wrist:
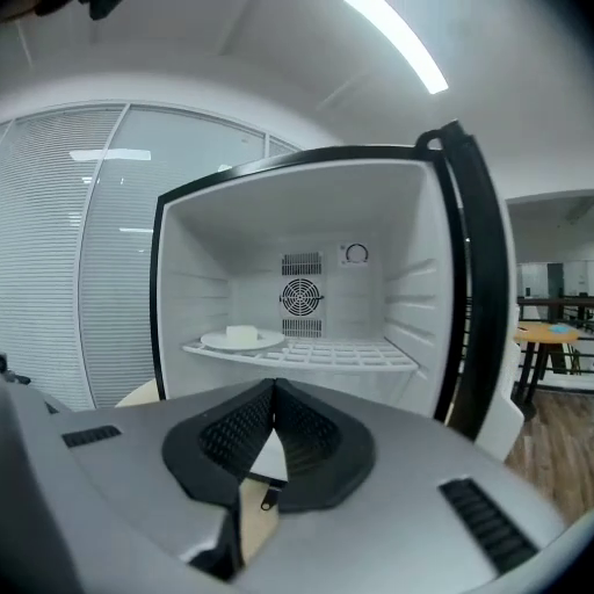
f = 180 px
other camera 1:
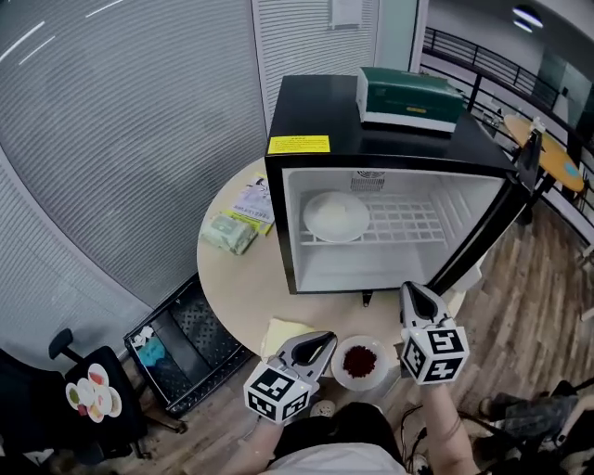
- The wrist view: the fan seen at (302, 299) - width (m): 0.081
